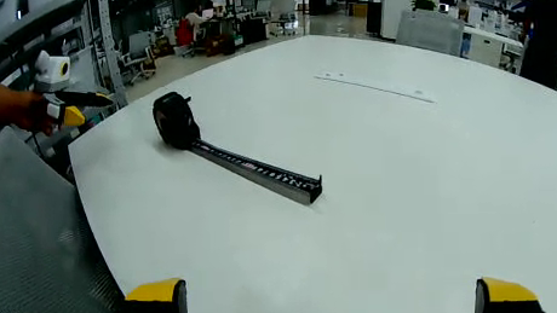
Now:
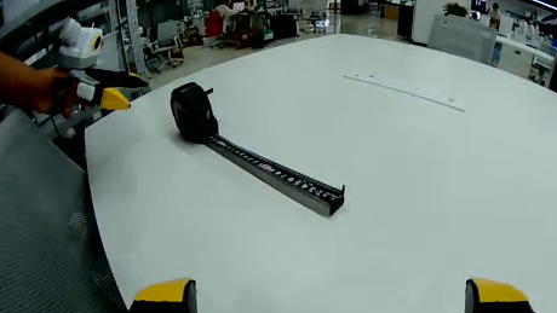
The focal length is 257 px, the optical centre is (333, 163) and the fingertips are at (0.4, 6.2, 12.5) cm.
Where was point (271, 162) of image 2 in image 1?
[253, 160]
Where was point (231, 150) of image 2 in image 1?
[215, 153]
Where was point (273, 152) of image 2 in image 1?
[253, 152]
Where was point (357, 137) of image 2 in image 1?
[332, 133]
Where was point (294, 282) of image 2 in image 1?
[283, 275]
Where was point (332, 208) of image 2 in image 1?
[311, 197]
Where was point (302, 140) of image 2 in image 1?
[279, 139]
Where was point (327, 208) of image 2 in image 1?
[307, 197]
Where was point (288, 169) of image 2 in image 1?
[269, 166]
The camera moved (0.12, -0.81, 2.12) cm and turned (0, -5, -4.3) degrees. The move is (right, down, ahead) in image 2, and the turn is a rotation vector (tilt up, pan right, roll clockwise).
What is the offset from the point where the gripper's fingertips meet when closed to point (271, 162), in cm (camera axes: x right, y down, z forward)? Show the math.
Match in image 1: (253, 160)
Lens distortion: small
With the camera's turn undone = (253, 160) rotated by (0, 5, 4.3) degrees = (277, 155)
Disparity in y = 155 - 162 = -7 px, too small to triangulate
Estimated depth ≈ 30.3 cm
Right of the camera = (x - centre x) * depth / focal length = (271 - 333) * 30.3 / 257 = -7.3 cm
Down from the camera = (y - centre y) * depth / focal length = (162 - 163) * 30.3 / 257 = -0.1 cm
From the fingertips = (right, down, depth) - fingertips = (-7.3, -0.1, 30.3) - (0.4, 6.2, 12.5) = (-7.7, -6.3, 17.8) cm
Between the fingers? no
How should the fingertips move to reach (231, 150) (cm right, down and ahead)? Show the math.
Match in image 1: (215, 153)
Lens distortion: too large to triangulate
Estimated depth ≈ 32.6 cm
Right of the camera ≈ -13.6 cm
Down from the camera ≈ -1.8 cm
From the fingertips = (right, down, depth) - fingertips = (-13.6, -1.8, 32.6) - (0.4, 6.2, 12.5) = (-14.0, -8.0, 20.1) cm
Between the fingers? no
